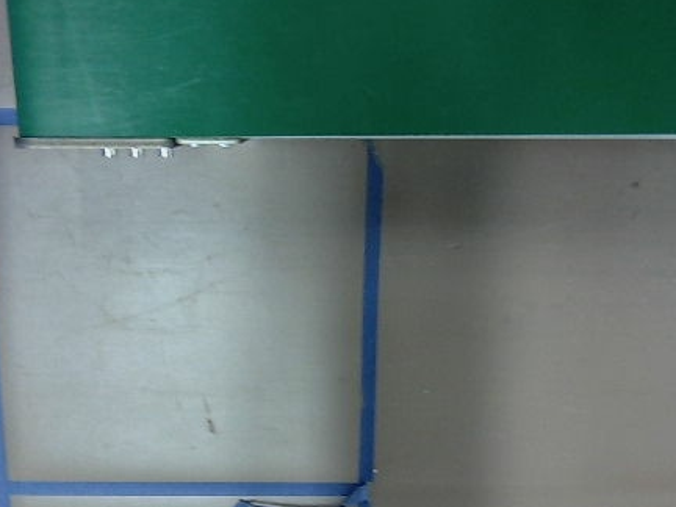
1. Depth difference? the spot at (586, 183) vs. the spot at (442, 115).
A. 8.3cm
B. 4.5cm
A
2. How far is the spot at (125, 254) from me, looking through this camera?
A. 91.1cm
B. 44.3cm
B
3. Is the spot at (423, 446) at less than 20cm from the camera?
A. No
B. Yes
A
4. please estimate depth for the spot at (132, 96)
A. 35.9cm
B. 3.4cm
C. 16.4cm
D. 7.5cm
A
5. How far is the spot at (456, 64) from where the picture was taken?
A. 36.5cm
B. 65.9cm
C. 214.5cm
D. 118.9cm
A
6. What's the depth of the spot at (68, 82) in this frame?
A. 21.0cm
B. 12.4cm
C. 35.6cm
C
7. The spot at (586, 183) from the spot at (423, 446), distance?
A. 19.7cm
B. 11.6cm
A
